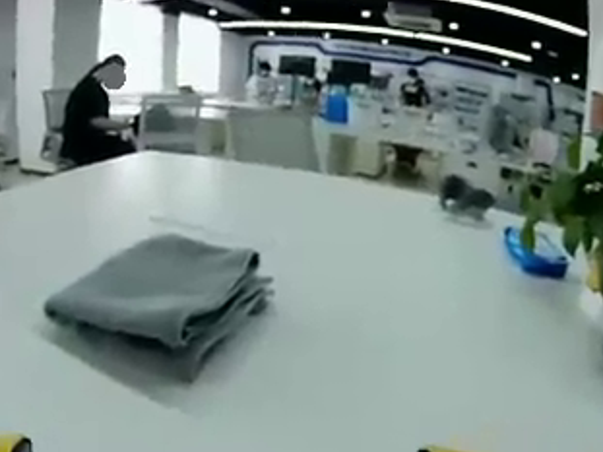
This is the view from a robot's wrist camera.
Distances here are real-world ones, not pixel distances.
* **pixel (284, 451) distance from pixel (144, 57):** 5.684 metres
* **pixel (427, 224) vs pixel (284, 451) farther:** Pixel (427, 224)
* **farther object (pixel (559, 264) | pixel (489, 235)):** Pixel (489, 235)
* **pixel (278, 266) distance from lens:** 0.559 metres
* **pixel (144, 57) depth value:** 4.947 metres
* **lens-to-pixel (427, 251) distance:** 0.695 metres
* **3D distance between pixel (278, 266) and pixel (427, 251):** 0.288 metres
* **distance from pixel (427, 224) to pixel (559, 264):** 0.306 metres
